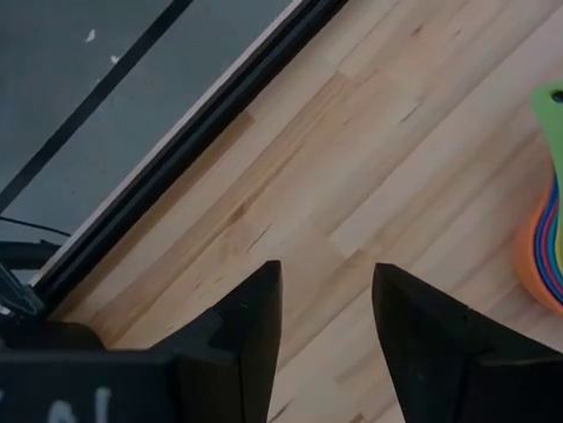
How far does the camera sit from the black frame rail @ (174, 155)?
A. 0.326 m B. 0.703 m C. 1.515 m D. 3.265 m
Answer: A
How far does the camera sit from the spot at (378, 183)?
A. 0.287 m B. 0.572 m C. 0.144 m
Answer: A
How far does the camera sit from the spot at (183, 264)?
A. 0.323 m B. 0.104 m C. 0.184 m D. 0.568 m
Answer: A
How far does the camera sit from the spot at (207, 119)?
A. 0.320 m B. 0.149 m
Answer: A
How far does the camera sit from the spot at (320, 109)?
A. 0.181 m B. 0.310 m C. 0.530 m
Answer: B
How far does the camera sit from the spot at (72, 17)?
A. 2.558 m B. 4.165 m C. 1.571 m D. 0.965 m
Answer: C
